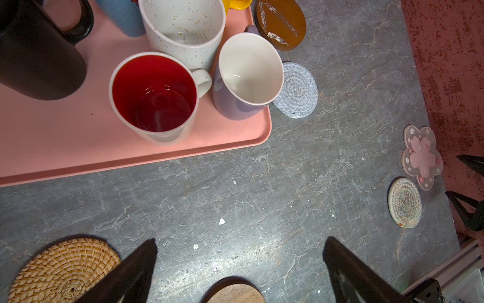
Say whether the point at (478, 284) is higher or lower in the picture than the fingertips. lower
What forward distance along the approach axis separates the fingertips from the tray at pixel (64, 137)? 140 mm
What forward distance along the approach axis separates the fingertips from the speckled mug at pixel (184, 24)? 243 mm
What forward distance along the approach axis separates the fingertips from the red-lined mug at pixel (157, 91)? 194 mm
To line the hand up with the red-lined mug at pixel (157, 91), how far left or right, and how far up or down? 116 mm to the left, 49 mm up
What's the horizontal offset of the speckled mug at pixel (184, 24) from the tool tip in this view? 79 mm to the left
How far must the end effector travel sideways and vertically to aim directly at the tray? 219 mm to the left, 5 mm up
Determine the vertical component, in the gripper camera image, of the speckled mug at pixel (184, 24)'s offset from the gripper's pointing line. 130 mm up
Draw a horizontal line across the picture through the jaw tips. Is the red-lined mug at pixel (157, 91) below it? no
